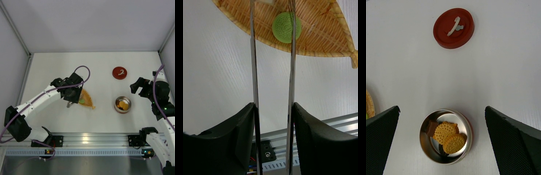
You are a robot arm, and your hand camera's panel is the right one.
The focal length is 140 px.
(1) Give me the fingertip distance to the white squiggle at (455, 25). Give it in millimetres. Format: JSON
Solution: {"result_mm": 275}
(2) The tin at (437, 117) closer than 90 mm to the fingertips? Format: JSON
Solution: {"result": false}
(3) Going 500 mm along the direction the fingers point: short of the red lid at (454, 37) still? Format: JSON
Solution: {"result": false}
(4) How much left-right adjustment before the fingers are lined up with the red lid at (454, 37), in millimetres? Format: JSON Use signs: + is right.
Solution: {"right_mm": 30}
